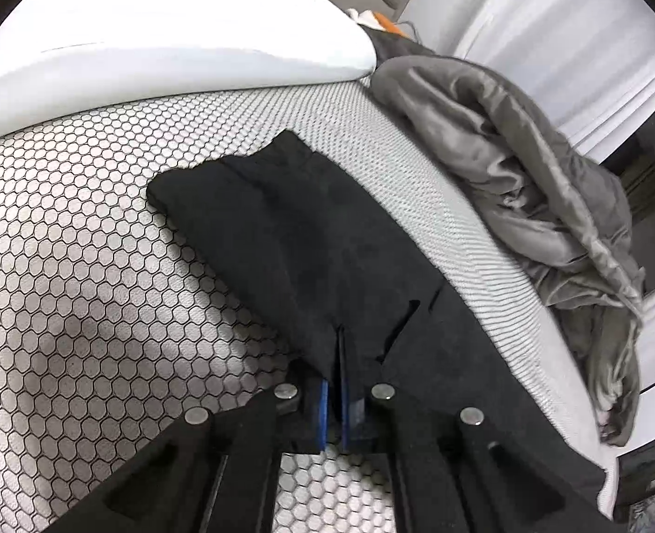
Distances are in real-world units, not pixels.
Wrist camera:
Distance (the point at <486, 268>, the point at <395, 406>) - 44.9cm.
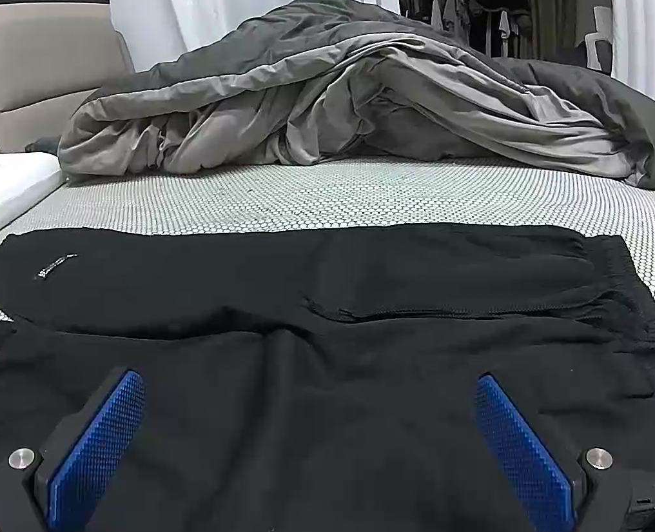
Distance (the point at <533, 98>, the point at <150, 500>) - 85.6cm.
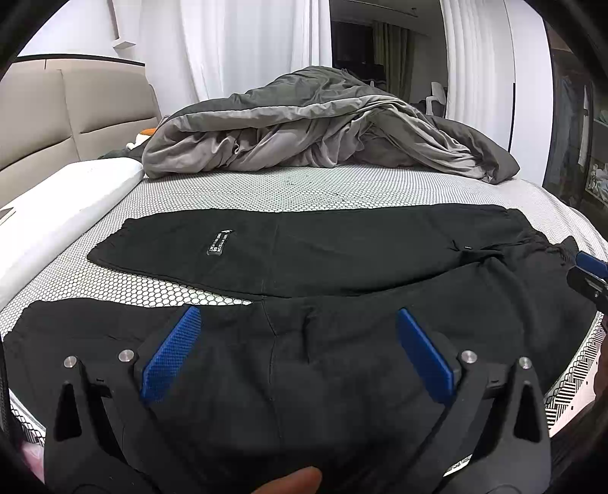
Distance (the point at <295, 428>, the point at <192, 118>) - 80.9cm.
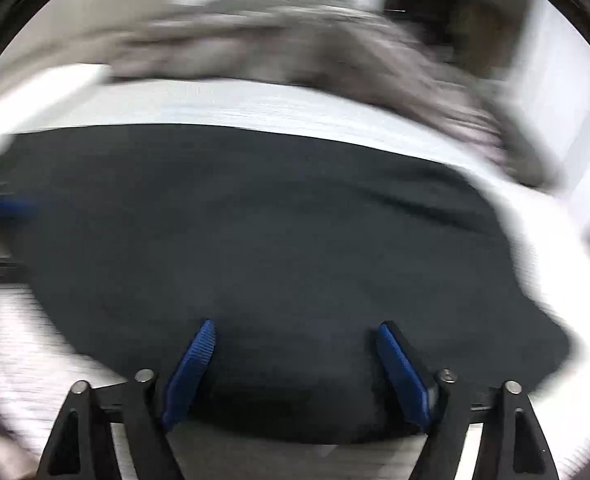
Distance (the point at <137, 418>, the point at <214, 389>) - 5.7cm.
